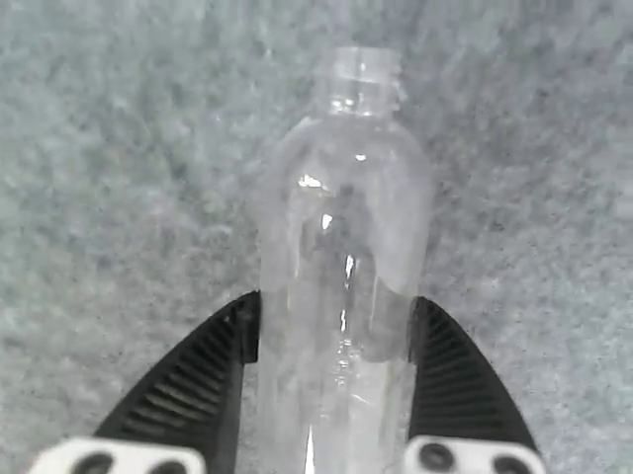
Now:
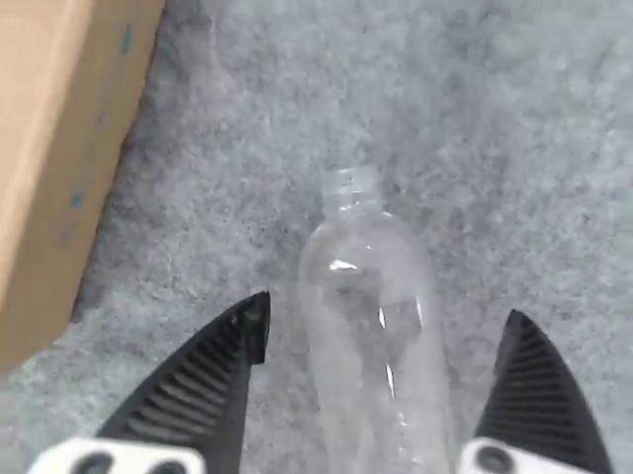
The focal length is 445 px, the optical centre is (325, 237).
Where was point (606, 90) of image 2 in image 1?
out of view
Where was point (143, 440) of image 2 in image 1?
on the gripper
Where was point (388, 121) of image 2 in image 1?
out of view
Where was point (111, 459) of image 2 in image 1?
on the gripper
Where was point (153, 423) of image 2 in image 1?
on the gripper
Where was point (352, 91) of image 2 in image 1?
out of view
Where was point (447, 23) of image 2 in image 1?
out of view
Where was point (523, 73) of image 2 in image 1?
out of view
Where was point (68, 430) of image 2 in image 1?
out of view
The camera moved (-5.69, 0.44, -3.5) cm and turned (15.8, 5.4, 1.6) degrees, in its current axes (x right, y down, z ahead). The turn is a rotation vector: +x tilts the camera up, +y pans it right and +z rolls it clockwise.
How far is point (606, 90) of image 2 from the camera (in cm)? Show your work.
In image 1: out of view, so can't triangulate
Depth ≈ 16.9 cm
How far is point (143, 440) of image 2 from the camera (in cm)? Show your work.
In image 1: it moves with the camera, so can't triangulate
Depth ≈ 8.0 cm
